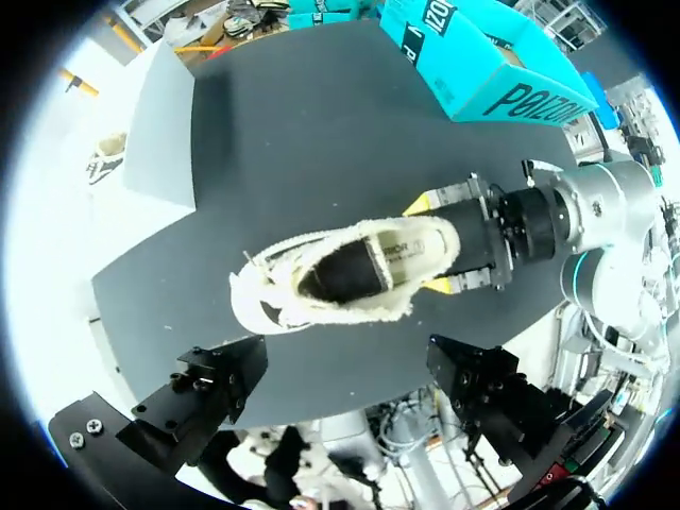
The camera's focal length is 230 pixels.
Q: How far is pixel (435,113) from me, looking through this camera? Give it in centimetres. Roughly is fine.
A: 27
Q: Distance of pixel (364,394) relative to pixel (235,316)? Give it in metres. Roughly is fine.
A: 0.21
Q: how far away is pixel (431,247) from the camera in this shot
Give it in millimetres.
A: 244
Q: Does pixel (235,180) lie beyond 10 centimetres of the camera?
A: Yes
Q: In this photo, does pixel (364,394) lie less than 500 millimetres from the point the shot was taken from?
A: Yes
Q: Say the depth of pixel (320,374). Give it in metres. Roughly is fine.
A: 0.28
